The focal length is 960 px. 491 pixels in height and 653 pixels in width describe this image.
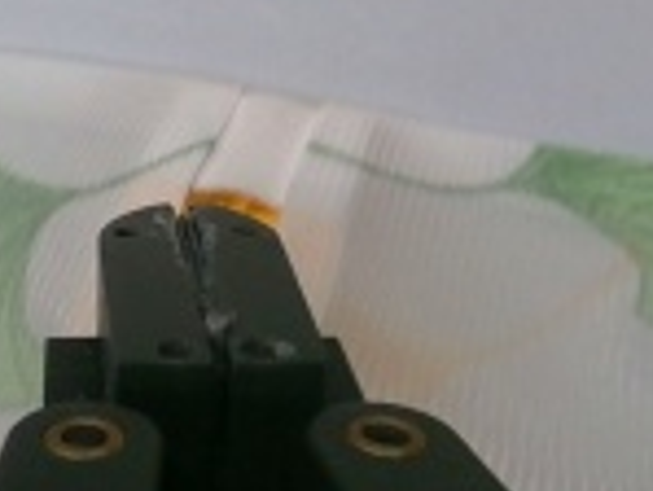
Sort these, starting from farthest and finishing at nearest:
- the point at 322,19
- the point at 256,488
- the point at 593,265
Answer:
the point at 322,19, the point at 593,265, the point at 256,488

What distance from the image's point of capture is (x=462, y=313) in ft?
0.437

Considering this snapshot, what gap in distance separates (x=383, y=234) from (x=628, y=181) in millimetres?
33

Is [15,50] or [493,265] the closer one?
[493,265]

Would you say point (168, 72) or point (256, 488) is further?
point (168, 72)

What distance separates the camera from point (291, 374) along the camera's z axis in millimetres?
78

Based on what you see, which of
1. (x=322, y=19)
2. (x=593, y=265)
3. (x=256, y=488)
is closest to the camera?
(x=256, y=488)

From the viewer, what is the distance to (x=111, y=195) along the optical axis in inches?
5.65

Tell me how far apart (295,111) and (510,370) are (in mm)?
49

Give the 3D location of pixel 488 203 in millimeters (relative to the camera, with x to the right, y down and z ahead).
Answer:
(22, -6, 139)

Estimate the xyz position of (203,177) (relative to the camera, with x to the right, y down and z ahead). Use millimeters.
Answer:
(-19, -10, 143)

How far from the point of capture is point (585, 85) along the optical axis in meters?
0.145

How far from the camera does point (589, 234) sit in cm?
13.6

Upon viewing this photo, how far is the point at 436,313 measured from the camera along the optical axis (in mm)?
133

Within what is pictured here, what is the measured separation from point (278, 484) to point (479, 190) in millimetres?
71

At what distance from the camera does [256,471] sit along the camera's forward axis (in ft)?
0.258

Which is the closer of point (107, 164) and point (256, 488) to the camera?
point (256, 488)

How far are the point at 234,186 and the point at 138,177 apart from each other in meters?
0.015

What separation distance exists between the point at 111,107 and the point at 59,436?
8.8cm

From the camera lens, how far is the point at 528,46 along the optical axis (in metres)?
0.149

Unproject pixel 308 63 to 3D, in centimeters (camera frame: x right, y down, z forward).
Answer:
(-0.3, -2.8, 15.1)

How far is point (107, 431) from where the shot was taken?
72 mm

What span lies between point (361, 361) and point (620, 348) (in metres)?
0.032
